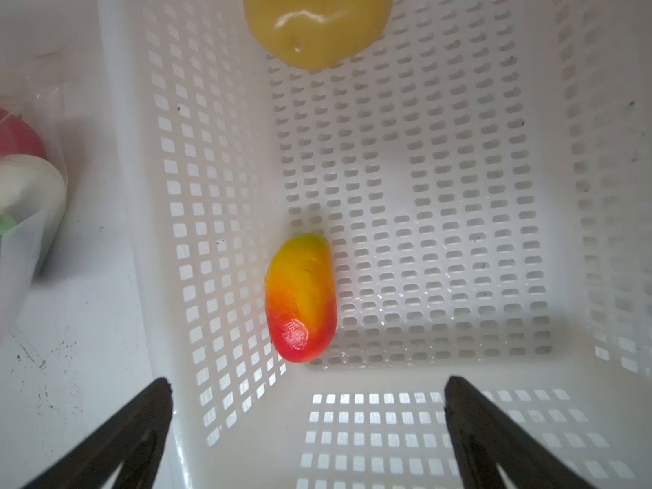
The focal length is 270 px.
The white basket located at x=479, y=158 within 40 cm of the fingers' ends? Answer yes or no.

yes

